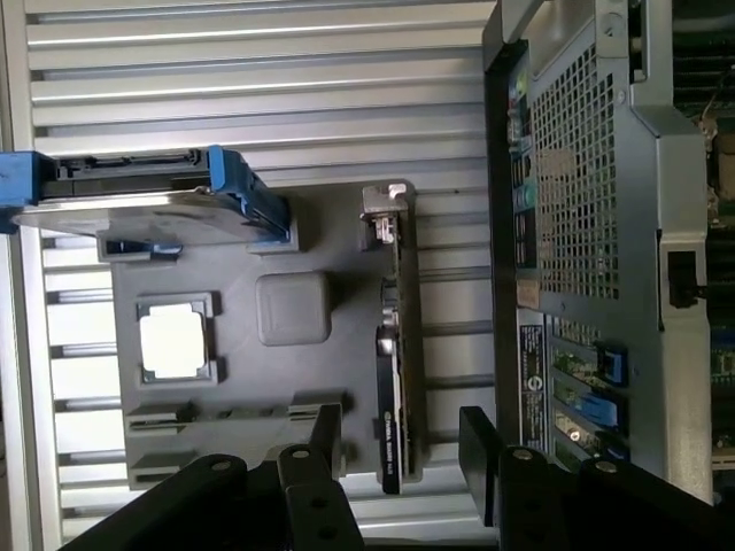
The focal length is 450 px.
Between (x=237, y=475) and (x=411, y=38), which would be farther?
(x=411, y=38)

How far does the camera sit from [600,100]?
0.619 feet

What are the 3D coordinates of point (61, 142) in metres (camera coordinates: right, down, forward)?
(-0.222, -0.100, 0.325)

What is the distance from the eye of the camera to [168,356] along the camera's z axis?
0.304m

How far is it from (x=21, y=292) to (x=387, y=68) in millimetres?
313

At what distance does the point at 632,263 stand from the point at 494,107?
174 millimetres

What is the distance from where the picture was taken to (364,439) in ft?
1.058

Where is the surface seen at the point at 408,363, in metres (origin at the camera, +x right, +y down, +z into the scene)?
(0.029, 0.057, 0.313)

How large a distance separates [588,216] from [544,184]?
0.182 ft

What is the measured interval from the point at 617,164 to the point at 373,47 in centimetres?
21.3

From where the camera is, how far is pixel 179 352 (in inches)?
11.99

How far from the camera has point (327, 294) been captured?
183mm

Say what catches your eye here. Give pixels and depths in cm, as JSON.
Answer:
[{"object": "processor chip", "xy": [176, 340], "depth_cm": 30.4}, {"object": "gpu", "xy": [393, 344], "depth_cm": 24.6}, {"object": "grey holder tray", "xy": [231, 390], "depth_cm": 31.9}]

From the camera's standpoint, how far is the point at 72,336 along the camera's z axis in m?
0.326

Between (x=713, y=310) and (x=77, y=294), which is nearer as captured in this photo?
(x=713, y=310)

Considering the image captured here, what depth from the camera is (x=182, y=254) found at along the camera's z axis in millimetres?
318

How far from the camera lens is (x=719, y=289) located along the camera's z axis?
0.990 feet
